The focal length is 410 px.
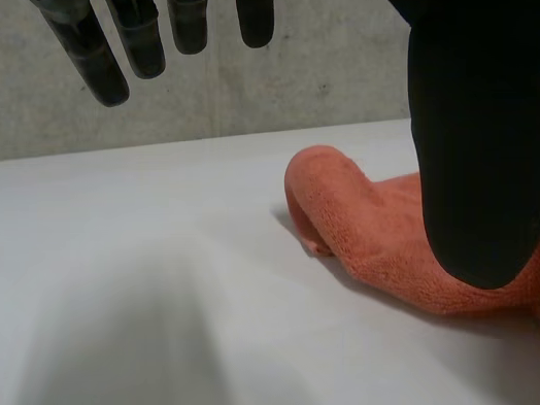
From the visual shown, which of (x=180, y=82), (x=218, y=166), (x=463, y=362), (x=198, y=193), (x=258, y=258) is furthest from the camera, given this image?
(x=180, y=82)

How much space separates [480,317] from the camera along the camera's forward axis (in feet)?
0.762

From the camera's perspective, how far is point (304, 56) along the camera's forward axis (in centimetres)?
73.6

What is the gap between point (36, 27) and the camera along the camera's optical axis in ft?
1.897

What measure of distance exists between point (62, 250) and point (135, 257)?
0.214 feet

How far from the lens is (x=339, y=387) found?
18.6cm

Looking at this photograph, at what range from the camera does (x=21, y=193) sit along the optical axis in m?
0.467

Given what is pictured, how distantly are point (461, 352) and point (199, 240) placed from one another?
20.8cm

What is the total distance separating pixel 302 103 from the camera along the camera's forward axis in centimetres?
76.7

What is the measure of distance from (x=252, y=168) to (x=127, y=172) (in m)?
0.168

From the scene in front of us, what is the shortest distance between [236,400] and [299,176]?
0.595ft

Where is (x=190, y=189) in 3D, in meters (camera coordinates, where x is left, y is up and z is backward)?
(0.092, 0.016, -0.465)

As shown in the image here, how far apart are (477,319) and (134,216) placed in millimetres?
299

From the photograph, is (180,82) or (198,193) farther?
(180,82)

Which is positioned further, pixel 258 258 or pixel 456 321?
pixel 258 258

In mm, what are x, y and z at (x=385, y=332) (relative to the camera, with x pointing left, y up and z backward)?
(-63, -71, -222)

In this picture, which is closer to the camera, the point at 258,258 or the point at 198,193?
the point at 258,258

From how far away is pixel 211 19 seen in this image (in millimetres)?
658

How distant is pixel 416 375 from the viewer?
0.192 meters

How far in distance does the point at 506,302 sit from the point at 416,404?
3.18 inches

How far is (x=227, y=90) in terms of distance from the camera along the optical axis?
70.7cm

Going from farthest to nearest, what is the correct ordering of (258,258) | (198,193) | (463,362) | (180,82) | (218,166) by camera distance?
(180,82), (218,166), (198,193), (258,258), (463,362)

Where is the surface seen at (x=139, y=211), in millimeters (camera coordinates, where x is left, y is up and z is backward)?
(130, -9, -402)
